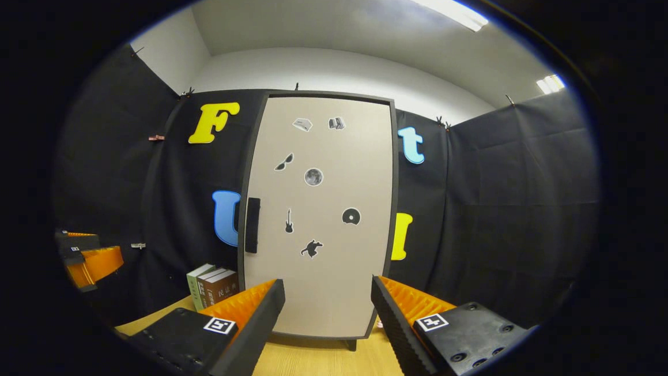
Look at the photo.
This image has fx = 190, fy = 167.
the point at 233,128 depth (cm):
92.0
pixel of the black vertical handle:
252,225
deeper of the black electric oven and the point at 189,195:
Can't see any black electric oven.
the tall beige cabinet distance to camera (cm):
42.8
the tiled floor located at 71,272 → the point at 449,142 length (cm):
Not visible.
